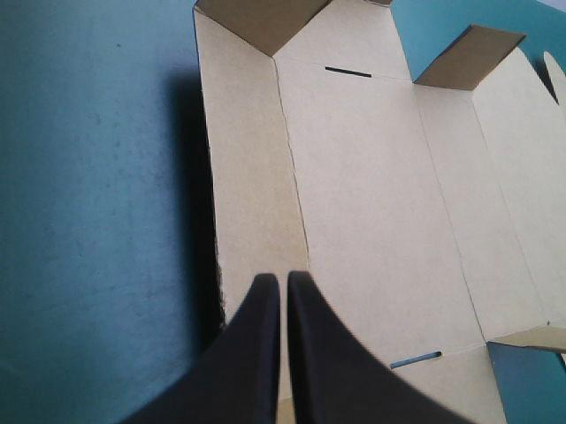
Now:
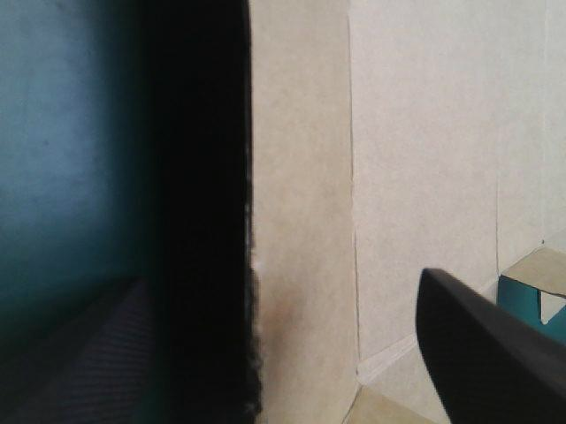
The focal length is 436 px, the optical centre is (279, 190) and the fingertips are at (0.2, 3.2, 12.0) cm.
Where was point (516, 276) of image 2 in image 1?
[508, 341]
